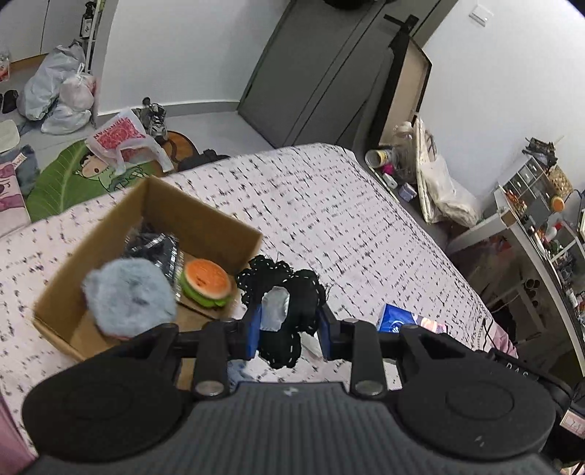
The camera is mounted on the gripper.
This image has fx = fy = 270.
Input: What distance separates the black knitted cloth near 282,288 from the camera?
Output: 145 millimetres
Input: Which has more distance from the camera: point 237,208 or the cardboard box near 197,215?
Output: point 237,208
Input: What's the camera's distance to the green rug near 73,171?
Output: 781 millimetres
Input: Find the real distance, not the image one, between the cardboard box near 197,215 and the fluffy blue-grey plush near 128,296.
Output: 118 millimetres
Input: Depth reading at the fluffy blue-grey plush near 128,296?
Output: 210 millimetres
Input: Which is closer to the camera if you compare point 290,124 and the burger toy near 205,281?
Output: the burger toy near 205,281
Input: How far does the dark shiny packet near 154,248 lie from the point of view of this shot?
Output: 277 millimetres
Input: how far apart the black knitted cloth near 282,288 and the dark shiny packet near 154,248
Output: 198 millimetres
